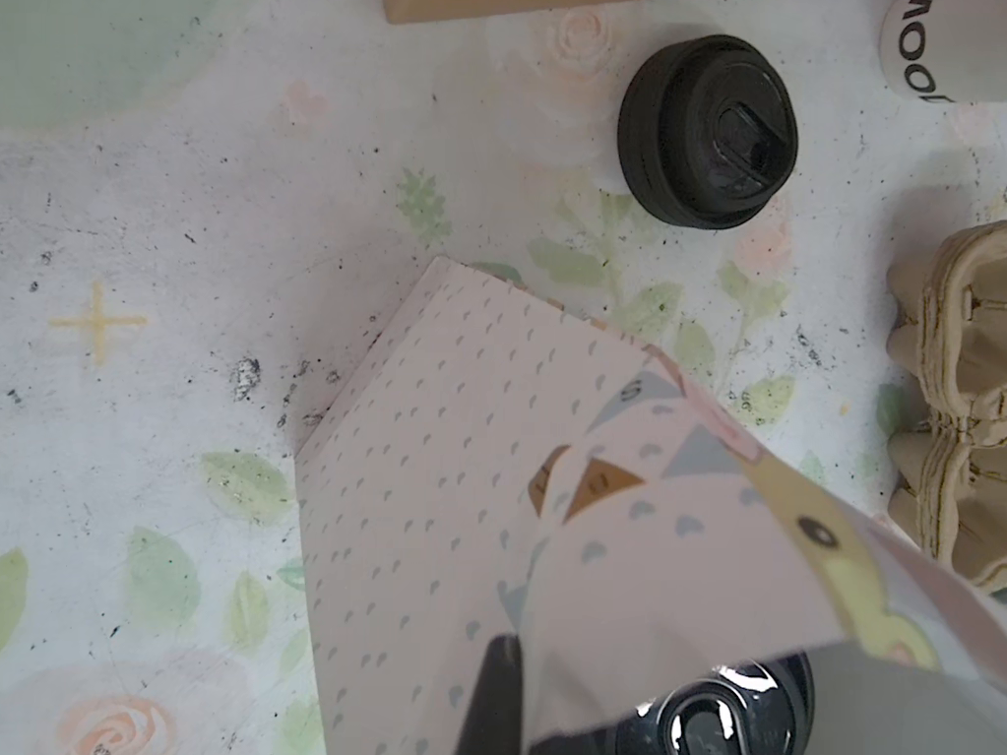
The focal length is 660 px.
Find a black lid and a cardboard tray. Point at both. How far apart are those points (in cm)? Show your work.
Black lid: at (704, 125), depth ≈ 31.5 cm
Cardboard tray: at (415, 2), depth ≈ 26.4 cm
Offset across the image ≈ 13.2 cm
Depth offset = 31.5 - 26.4 = 5.1 cm
Straight-line distance = sqrt(offset across the image^2 + depth offset^2) = sqrt(13.2^2 + 5.1^2) = 14.2 cm
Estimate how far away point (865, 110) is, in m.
0.402
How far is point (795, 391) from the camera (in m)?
0.411
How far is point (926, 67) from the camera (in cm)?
37.7
